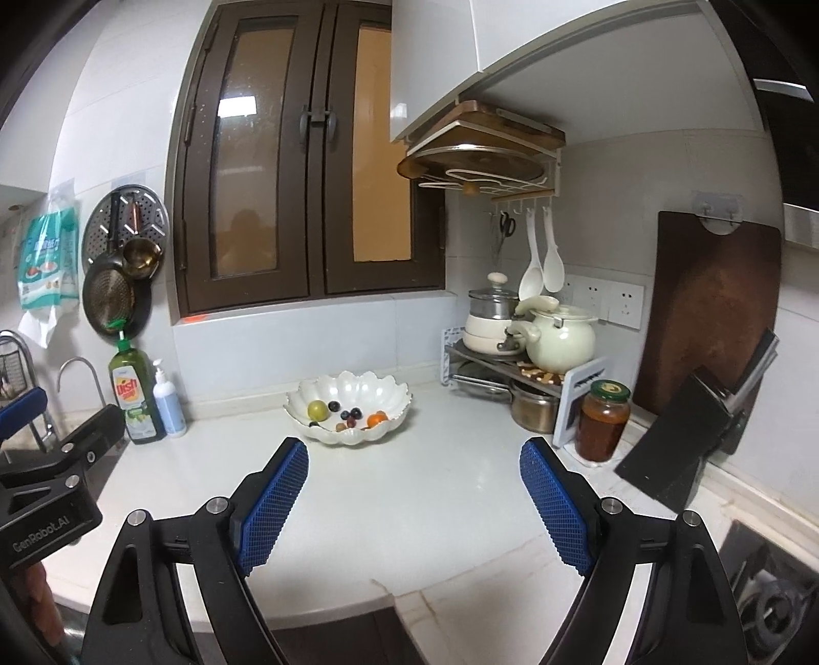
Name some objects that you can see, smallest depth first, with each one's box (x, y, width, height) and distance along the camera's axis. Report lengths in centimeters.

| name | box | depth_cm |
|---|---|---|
| glass jar | [576, 380, 55, 82] | 48.9 |
| white spoon | [542, 206, 23, 87] | 62.7 |
| stainless steel saucepan | [450, 371, 109, 63] | 62.9 |
| green fruit | [307, 400, 23, 23] | 67.6 |
| white spoon | [519, 209, 25, 92] | 68.1 |
| white scalloped bowl | [284, 371, 128, 75] | 78.1 |

